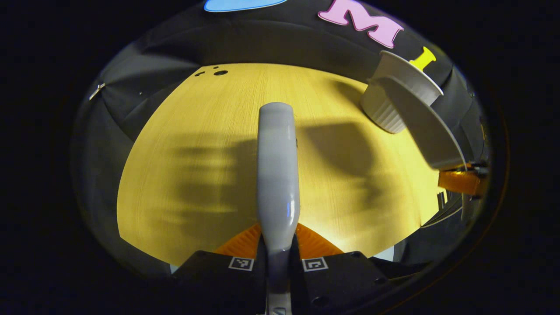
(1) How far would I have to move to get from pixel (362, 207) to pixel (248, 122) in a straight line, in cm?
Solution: 27.0cm.
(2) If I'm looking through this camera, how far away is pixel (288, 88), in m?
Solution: 0.341m.
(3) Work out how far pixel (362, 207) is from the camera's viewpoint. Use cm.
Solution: 19.2cm.
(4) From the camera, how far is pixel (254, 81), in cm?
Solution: 34.9cm.
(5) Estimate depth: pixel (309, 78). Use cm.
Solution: 40.5cm.
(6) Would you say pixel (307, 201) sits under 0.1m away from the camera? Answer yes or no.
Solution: No.
